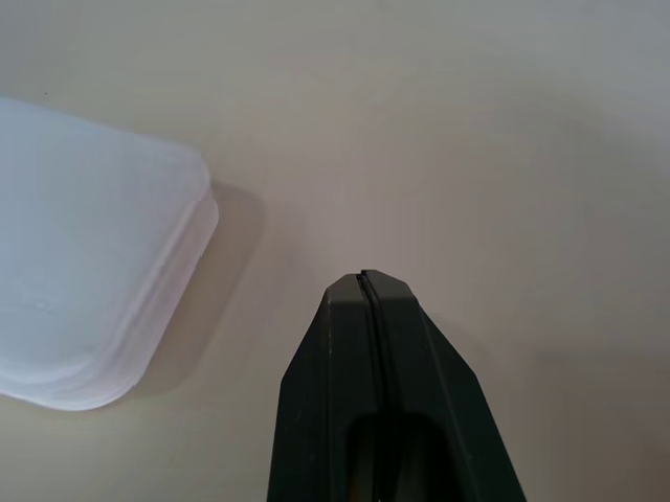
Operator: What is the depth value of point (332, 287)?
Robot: 8.2 centimetres.
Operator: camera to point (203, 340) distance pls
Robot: 11.7 centimetres.
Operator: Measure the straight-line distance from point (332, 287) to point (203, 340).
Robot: 5.3 centimetres.
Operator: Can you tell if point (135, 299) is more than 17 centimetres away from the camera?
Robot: No.
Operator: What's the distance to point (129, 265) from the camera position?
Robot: 10.5 centimetres.
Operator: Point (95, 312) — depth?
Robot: 9.8 centimetres.
